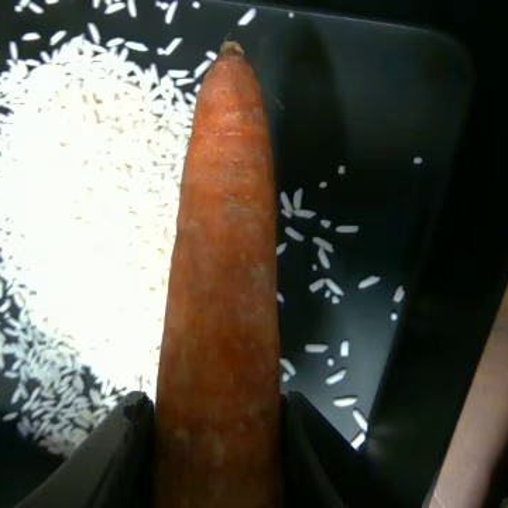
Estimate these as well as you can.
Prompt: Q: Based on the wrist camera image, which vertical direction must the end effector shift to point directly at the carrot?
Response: The answer is up.

